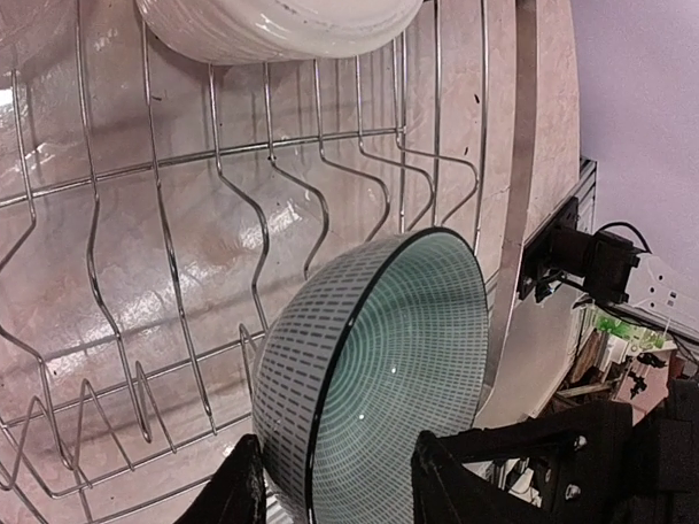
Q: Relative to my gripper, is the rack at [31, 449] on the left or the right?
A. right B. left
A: B. left
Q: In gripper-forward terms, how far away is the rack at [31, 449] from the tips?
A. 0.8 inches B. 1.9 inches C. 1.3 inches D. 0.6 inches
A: B. 1.9 inches
